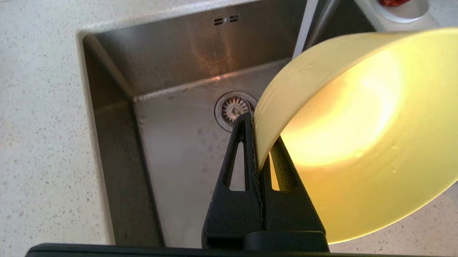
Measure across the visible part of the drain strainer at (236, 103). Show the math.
Physical size ≈ 10.6 cm
Edges: (217, 121), (248, 93)
Apparent size = √((248 - 217)² + (121 - 93)²) = 42 px
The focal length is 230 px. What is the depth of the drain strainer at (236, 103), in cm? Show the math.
Depth = focal length × physical size / apparent size = 230 × 10.6 / 42 = 58.0 cm
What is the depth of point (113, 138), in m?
0.364
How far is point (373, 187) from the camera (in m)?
0.145
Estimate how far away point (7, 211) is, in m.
0.265
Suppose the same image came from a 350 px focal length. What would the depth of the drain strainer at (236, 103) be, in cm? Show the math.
Depth = focal length × physical size / apparent size = 350 × 10.6 / 42 = 88.3 cm
